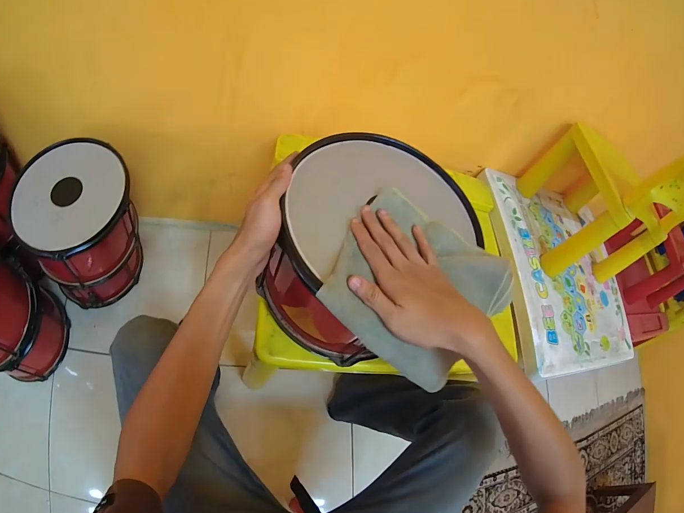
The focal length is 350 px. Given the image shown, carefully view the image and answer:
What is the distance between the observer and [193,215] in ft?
2.96

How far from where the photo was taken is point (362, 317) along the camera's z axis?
32.6 centimetres

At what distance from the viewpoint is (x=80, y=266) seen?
58.9cm

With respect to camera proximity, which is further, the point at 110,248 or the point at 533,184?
the point at 533,184

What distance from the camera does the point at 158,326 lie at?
34.6 centimetres

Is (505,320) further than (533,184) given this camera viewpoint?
No

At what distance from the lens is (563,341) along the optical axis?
614 mm

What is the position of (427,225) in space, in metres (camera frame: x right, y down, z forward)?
(0.102, -0.037, 0.405)

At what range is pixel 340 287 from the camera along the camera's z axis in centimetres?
32.5

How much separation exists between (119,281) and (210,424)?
0.57 metres

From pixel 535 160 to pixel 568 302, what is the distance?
0.36m

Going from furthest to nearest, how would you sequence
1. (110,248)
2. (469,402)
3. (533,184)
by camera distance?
(533,184) → (110,248) → (469,402)

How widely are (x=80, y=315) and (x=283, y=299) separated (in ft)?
2.09

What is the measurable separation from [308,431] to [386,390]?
31.3cm

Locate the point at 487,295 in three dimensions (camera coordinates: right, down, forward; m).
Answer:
(0.166, 0.042, 0.368)

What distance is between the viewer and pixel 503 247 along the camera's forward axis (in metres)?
0.71

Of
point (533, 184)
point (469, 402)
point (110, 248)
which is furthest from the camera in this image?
point (533, 184)

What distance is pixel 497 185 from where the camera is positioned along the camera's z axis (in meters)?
0.77

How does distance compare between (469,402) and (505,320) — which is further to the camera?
(505,320)

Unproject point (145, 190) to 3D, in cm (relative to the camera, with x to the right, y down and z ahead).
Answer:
(-50.8, -18.0, 79.5)

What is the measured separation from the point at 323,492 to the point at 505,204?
2.712 ft

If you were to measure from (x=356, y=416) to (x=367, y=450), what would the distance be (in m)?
0.19

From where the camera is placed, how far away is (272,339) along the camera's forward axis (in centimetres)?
47.3
